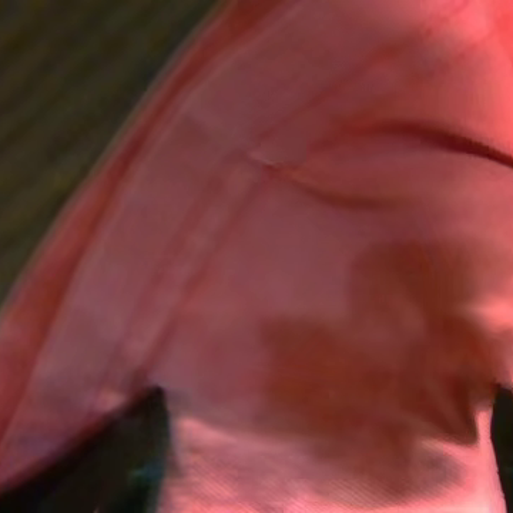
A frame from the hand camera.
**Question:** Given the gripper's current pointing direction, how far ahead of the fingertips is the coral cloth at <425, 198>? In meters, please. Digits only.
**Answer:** 0.021

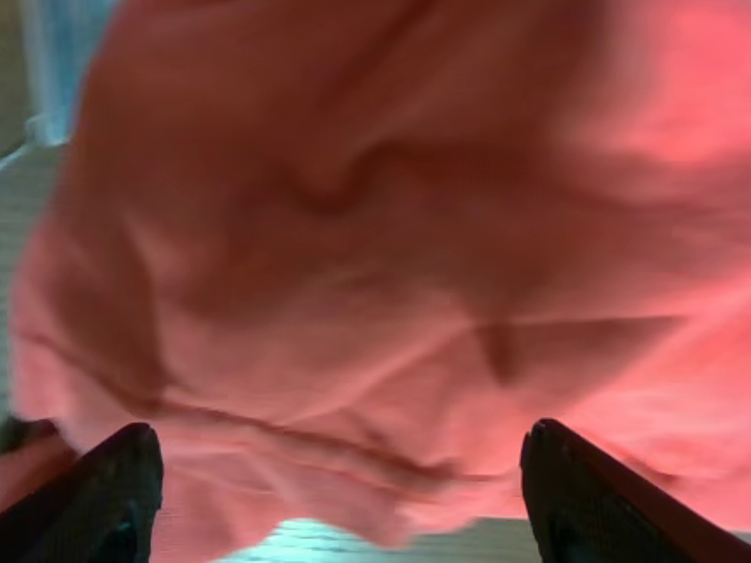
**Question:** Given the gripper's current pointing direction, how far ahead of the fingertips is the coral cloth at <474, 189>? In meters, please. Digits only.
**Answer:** 0.052

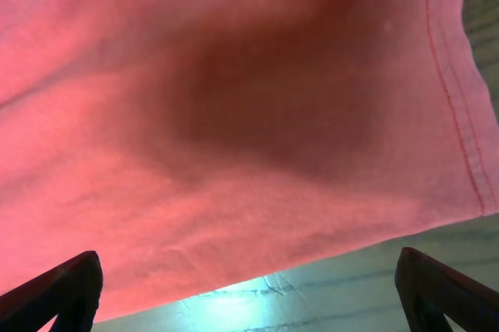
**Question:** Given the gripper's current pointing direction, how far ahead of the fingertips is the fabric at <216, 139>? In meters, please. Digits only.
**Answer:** 0.074

